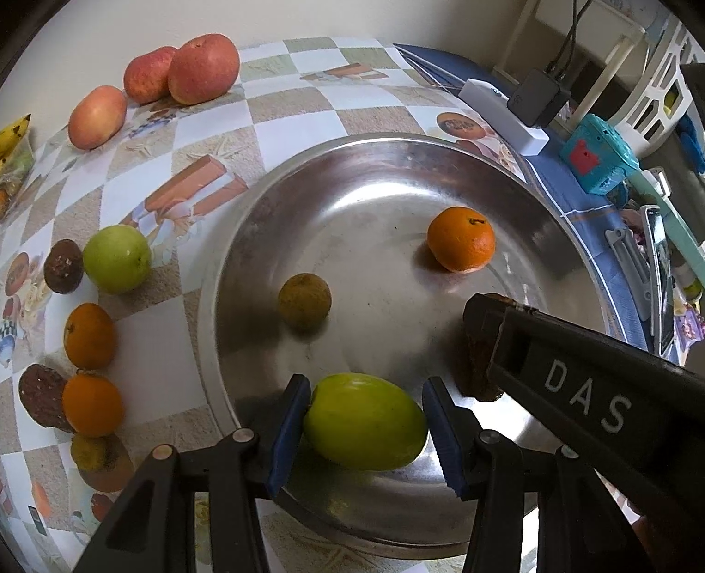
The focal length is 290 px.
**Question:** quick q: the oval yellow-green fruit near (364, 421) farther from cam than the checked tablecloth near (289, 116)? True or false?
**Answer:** False

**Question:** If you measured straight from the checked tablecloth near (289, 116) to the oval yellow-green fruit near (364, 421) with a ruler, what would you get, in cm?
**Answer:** About 22.0 cm.

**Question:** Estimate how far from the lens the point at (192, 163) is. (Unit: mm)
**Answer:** Depth: 168 mm.

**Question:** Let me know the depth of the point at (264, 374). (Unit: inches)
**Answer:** I'd estimate 4.6 in.

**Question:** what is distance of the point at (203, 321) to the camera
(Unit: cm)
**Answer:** 10.3 cm, roughly.

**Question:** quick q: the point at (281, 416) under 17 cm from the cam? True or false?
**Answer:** True

